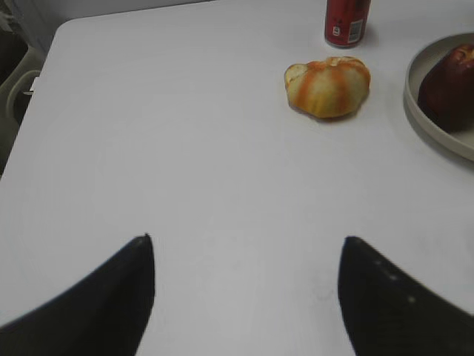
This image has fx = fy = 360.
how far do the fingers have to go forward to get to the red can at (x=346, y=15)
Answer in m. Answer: 0.403 meters
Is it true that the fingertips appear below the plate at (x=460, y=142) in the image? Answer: Yes
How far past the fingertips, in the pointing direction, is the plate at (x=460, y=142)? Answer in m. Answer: 0.240 meters
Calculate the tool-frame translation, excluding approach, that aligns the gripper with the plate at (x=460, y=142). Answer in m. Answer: Right: 0.212 meters and down: 0.034 meters
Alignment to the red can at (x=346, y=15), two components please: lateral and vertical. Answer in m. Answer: Right: 0.133 meters and up: 0.084 meters
